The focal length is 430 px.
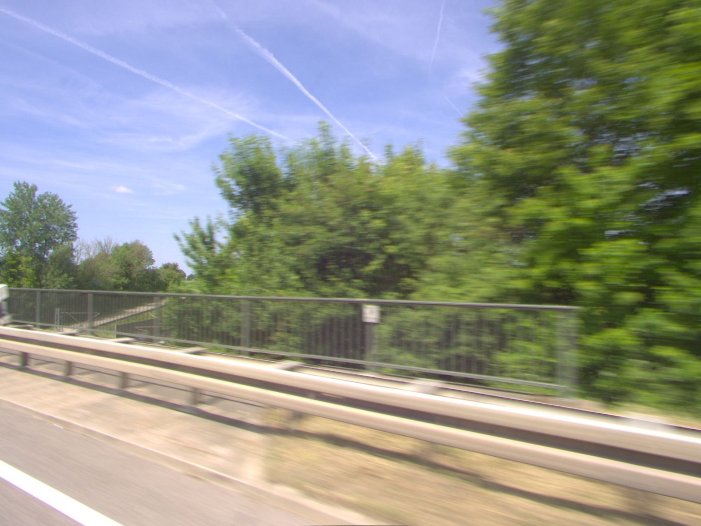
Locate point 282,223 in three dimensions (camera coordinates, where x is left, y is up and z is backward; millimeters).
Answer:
(1597, 882, -10150)

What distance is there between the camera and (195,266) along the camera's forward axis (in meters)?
11.4

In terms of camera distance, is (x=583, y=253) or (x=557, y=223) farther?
(x=583, y=253)

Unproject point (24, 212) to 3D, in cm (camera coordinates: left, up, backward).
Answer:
(4412, 651, -5911)

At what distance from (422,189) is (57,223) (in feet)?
224

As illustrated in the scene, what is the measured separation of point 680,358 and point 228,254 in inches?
437

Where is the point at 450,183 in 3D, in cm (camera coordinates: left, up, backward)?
(-195, 150, -841)

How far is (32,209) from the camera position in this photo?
203 feet

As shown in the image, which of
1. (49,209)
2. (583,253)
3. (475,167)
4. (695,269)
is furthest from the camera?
(49,209)

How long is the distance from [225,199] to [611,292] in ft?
27.8

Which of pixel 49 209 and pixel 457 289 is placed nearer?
pixel 457 289

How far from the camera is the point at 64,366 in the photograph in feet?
21.7

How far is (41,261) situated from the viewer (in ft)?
197

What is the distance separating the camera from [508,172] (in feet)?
22.9

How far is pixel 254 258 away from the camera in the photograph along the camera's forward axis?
35.4 feet

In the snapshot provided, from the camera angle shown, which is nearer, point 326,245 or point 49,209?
point 326,245

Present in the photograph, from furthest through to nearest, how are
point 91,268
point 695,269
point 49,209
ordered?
point 91,268 > point 49,209 > point 695,269

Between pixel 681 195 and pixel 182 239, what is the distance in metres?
11.6

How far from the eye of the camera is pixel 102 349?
15.8ft

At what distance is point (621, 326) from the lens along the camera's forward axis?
5.91m

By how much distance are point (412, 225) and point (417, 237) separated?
467mm

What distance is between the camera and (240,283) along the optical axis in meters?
10.7

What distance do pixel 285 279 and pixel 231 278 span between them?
218 centimetres
